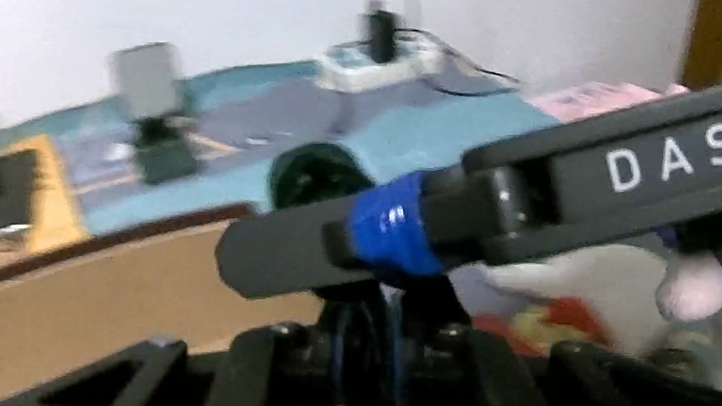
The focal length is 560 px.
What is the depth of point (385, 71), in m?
0.726
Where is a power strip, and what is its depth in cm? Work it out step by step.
Position in the image: (344, 68)
Edges: (317, 76), (443, 48)
Size in the image = √((443 - 317)² + (76 - 48)²) = 129 px
Actual size ≈ 18.1 cm
Distance from the camera = focal length × actual size / size in the image = 560 × 18.1 / 129 = 78.6 cm
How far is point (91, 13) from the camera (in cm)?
57.3
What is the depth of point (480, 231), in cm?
8.5
